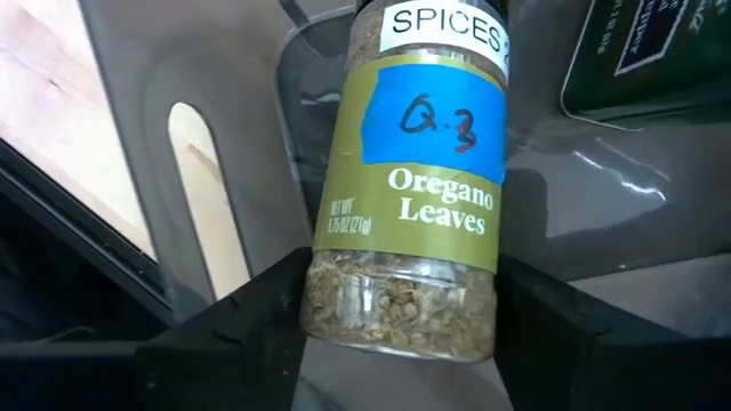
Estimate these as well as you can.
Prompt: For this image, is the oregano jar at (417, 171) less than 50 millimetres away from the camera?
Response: no

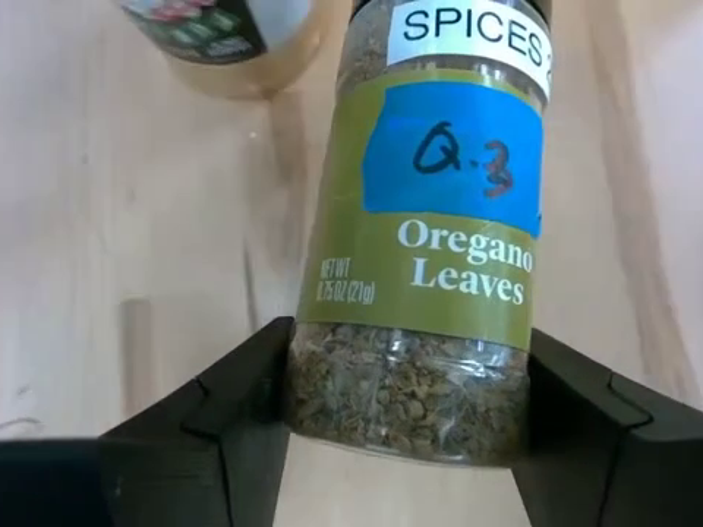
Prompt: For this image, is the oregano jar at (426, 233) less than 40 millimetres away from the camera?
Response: no

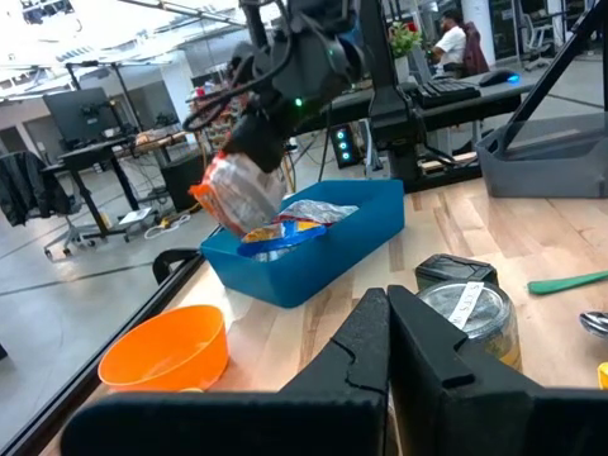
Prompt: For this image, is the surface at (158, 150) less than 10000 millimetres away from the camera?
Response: yes

